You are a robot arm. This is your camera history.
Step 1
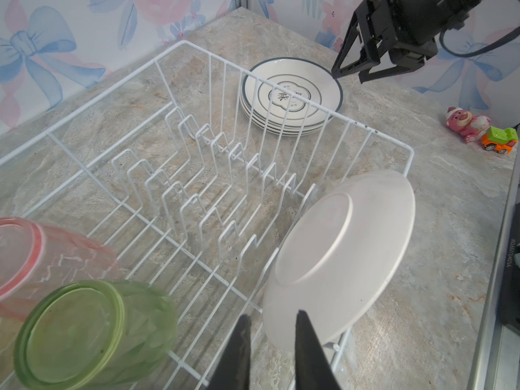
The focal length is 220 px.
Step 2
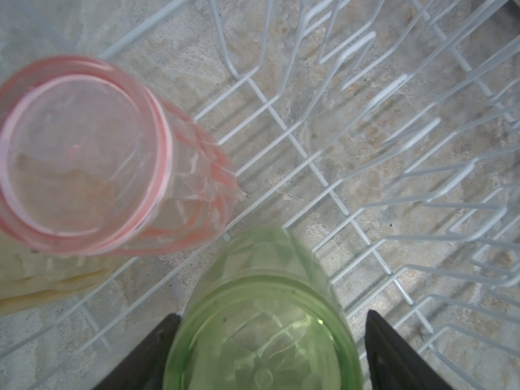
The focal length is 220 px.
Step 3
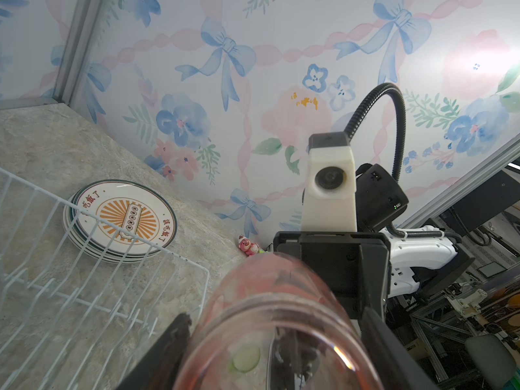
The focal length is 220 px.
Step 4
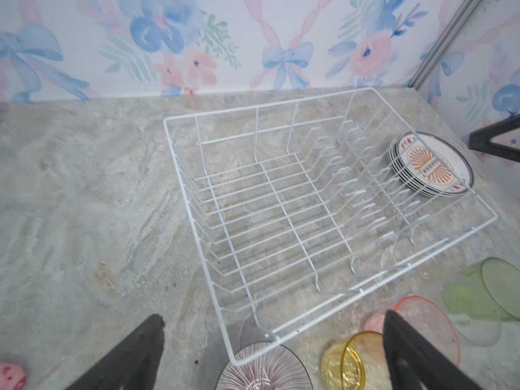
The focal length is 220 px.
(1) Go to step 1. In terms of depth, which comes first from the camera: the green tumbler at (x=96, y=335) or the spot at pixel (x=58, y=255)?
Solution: The green tumbler at (x=96, y=335) is the nearer one.
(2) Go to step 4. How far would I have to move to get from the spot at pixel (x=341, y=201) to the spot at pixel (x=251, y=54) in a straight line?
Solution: About 0.41 m apart.
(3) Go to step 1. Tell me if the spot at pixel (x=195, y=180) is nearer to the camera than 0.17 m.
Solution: No
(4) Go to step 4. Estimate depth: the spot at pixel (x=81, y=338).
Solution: About 0.29 m from the camera.
